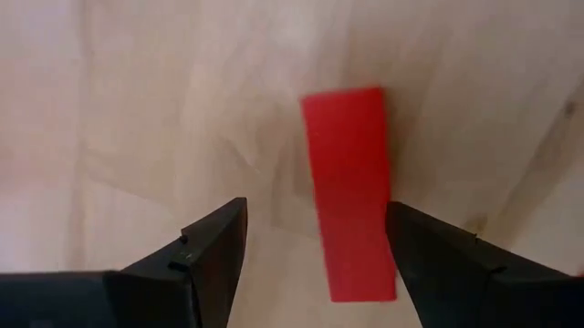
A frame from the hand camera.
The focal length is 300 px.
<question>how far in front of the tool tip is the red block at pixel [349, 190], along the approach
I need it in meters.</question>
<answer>Approx. 0.014 meters.</answer>
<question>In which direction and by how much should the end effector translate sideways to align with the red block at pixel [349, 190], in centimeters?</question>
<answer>Best guess: 1.2 centimeters to the right.</answer>
